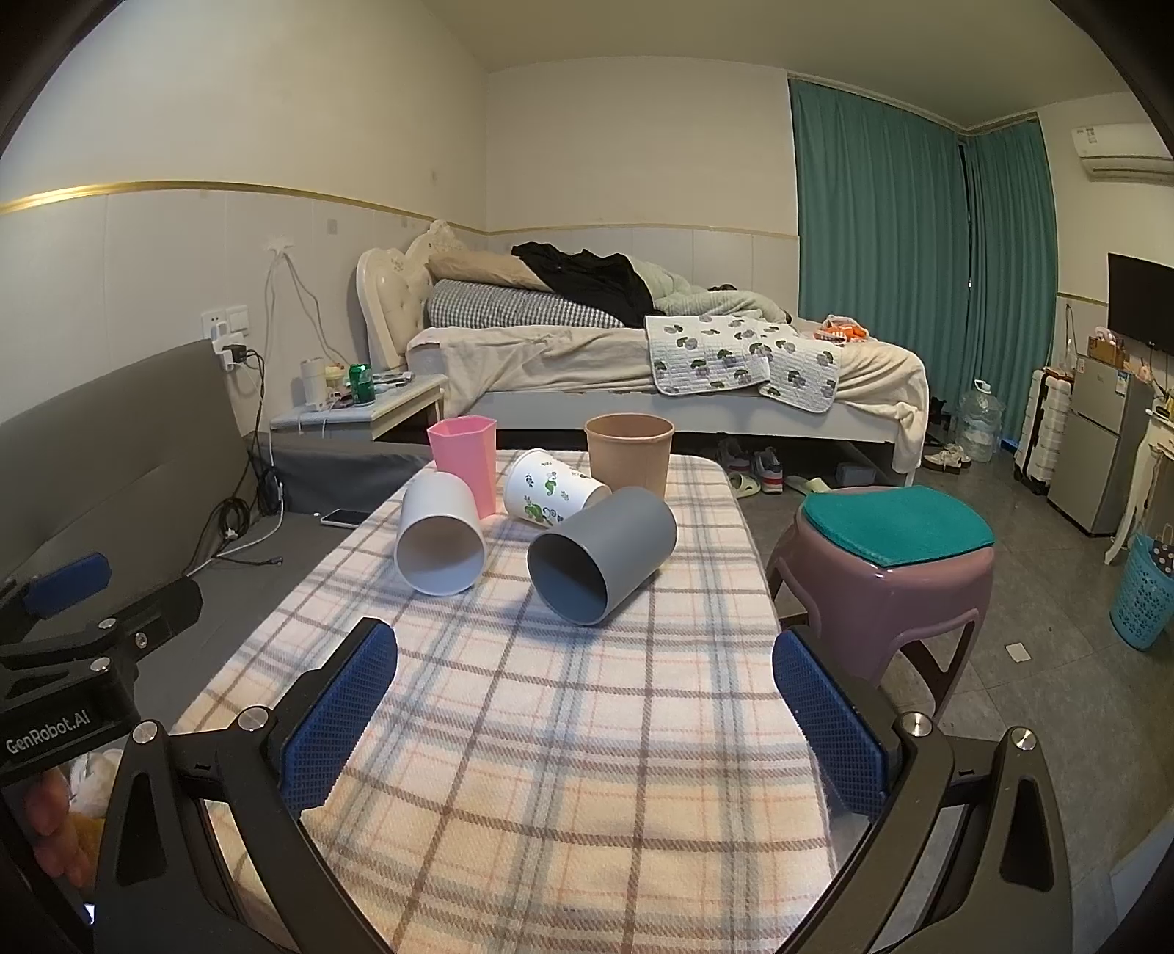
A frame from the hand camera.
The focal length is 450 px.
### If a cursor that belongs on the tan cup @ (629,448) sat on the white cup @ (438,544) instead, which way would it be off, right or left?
left

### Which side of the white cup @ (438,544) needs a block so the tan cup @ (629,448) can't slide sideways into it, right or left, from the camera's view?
right

